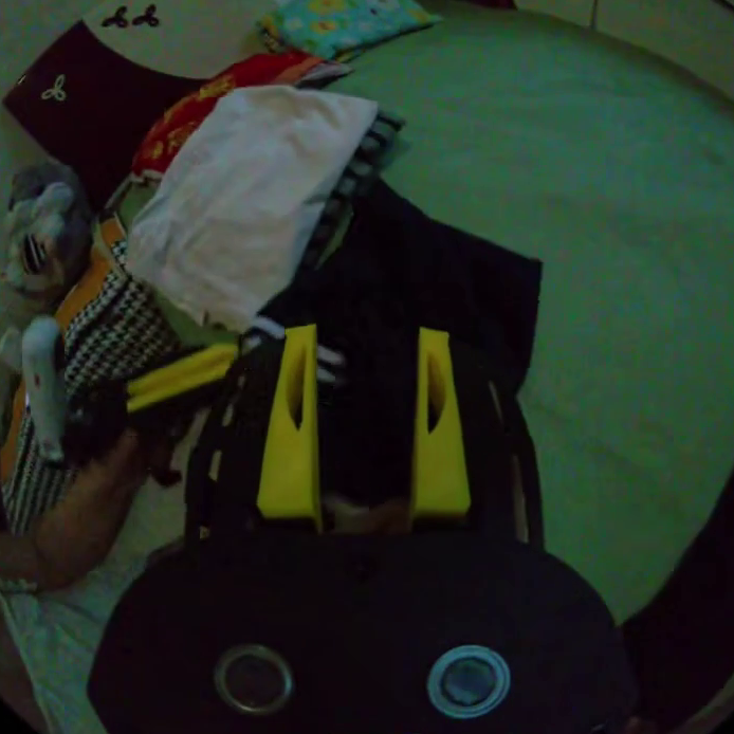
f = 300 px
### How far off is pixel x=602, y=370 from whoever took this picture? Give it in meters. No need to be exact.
0.25 m.

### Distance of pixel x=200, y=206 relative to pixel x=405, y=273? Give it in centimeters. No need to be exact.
32 cm.

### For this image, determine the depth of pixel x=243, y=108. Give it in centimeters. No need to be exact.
35 cm.

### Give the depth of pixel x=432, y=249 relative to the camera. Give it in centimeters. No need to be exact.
32 cm.

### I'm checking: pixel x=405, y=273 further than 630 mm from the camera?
No.

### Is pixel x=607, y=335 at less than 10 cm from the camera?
No.

